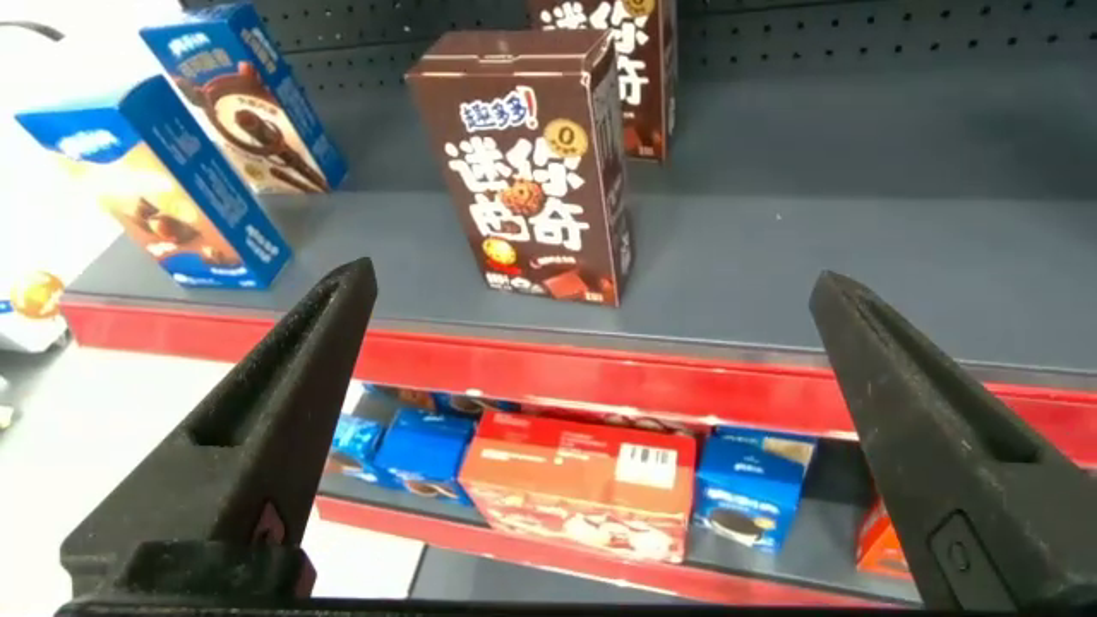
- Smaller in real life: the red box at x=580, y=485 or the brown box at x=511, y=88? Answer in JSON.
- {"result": "brown box"}
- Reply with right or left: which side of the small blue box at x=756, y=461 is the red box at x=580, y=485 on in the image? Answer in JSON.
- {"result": "left"}
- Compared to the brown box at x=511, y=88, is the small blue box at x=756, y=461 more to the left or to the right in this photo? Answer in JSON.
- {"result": "right"}
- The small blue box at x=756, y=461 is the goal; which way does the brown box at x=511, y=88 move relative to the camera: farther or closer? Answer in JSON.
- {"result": "farther"}
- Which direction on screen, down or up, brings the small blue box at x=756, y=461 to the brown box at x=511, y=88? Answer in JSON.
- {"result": "up"}
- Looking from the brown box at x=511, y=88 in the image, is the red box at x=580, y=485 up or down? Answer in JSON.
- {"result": "down"}
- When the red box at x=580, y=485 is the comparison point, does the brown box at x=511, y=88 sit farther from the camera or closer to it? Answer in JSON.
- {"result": "closer"}
